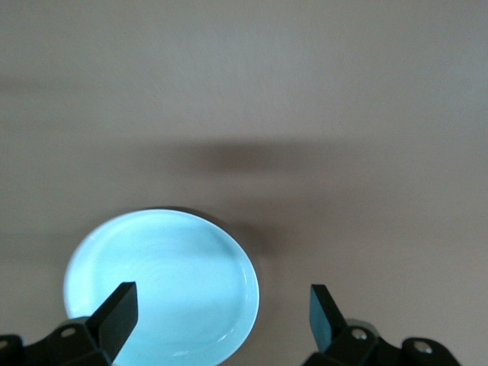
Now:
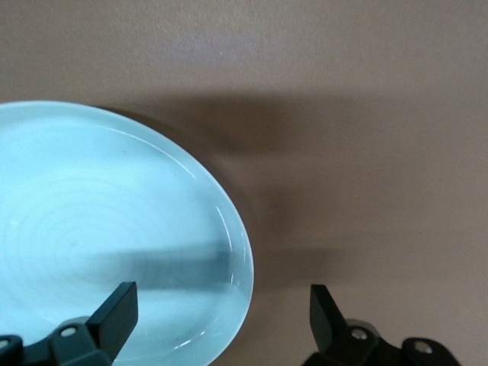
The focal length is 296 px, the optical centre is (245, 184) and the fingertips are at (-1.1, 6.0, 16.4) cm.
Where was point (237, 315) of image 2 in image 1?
[251, 317]
